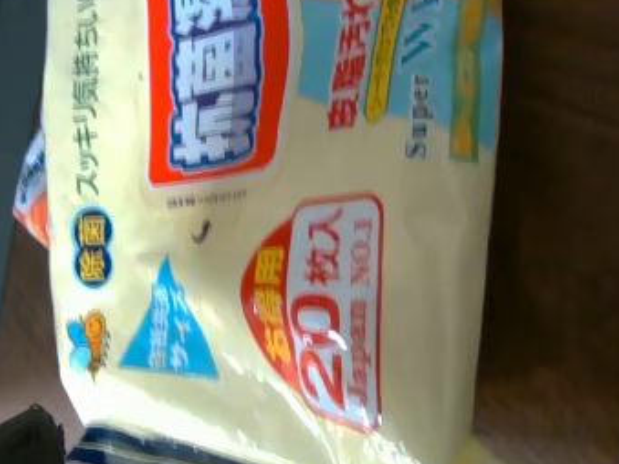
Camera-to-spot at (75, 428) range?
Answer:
Judging by eye, the spot at (75, 428) is 24.2 cm from the camera.
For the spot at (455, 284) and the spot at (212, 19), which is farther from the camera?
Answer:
Seen from the camera, of the spot at (455, 284) and the spot at (212, 19) the further one is the spot at (212, 19).
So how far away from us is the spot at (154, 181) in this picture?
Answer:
The image puts the spot at (154, 181) at a depth of 14.1 cm.
